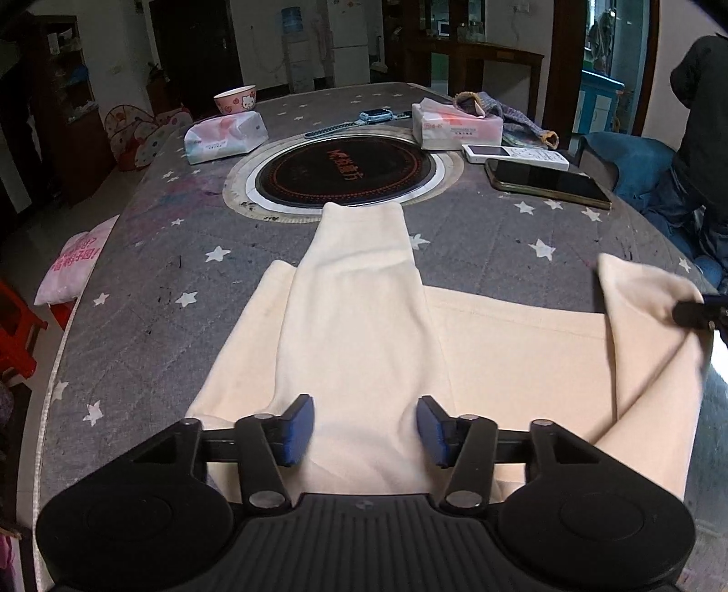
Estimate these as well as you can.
**Tell me the depth offset from the white tissue box at pixel <456, 128> to the surface at <411, 97>.**
11.4 inches

**What's the z-distance of the surface at <387, 314> from the camera?**
8.5 inches

**What's the depth of the surface at <262, 411> in this frame?**
6.7 inches

